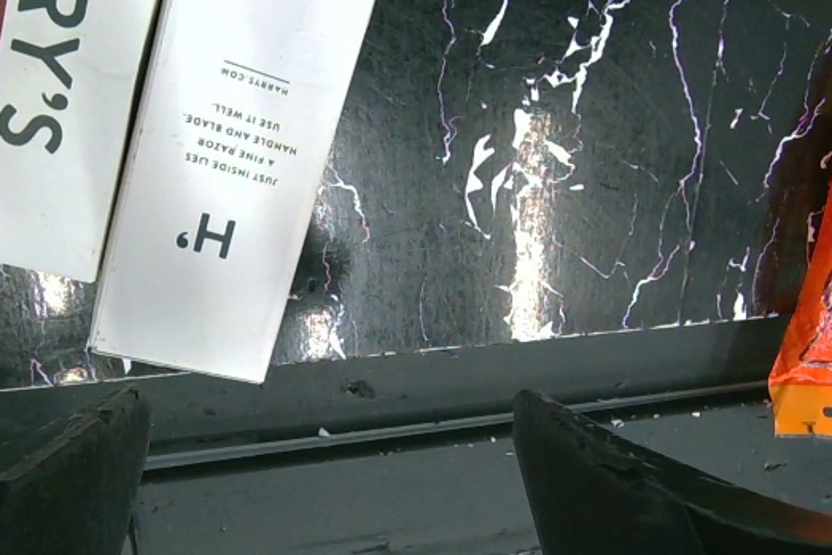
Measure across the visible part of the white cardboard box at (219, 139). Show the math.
Real span ≈ 5.5 cm
Edges: (138, 121), (324, 163)
Span in the image = √((324 - 138)² + (163 - 121)²) = 191 px
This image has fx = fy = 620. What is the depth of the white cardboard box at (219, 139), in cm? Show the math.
Distance = focal length × real span / span in the image = 620 × 5.5 / 191 = 17.9 cm
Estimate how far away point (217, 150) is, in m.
0.183
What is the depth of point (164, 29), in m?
0.170
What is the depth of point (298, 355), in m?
0.243
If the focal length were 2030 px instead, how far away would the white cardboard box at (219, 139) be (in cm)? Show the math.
Distance = focal length × real span / span in the image = 2030 × 5.5 / 191 = 58.5 cm
